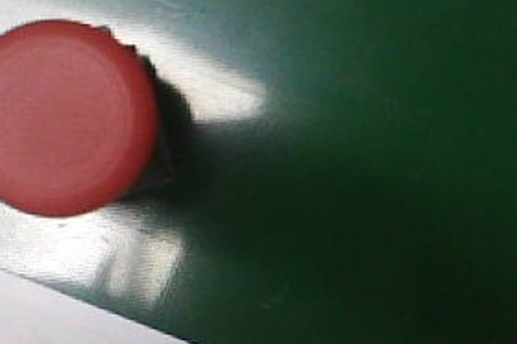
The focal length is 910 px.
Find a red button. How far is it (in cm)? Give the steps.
Pixel: (58, 115)
Endpoints: (57, 21), (57, 215)
Apparent size = 215 - 21 = 194 px
Actual size: about 3.0 cm
Distance = focal length * actual size / apparent size = 910 * 3.0 / 194 = 14.1 cm
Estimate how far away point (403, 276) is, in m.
0.244
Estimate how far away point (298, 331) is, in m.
0.244
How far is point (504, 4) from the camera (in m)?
0.244
